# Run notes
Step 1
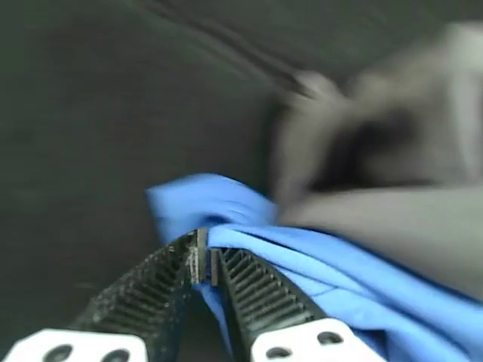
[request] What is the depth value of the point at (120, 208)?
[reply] 195 mm
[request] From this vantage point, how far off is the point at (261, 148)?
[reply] 180 mm
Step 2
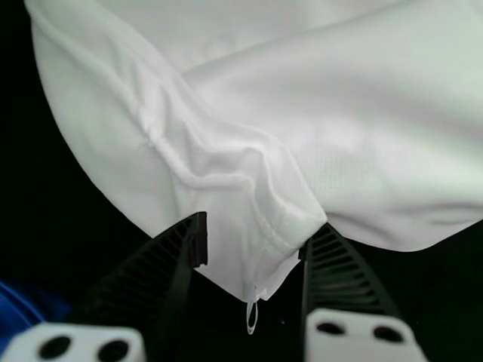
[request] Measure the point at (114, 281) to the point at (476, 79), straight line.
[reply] 151 mm
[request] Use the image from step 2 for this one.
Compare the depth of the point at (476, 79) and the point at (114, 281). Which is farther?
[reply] The point at (476, 79)
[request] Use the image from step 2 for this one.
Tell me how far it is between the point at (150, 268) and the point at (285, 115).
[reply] 80 mm
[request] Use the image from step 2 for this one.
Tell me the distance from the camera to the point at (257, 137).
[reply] 140 mm
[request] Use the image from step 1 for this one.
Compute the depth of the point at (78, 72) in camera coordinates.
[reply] 195 mm
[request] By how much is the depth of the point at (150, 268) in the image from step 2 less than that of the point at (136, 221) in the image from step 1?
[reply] 87 mm
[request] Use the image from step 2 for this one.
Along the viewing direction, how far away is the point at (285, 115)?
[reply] 142 mm
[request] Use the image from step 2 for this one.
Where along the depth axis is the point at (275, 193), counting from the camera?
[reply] 138 mm
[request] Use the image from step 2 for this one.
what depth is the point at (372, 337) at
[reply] 80 mm
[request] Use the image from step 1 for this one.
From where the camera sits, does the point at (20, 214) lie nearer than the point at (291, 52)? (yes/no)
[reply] No
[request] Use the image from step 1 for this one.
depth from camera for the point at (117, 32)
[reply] 190 mm
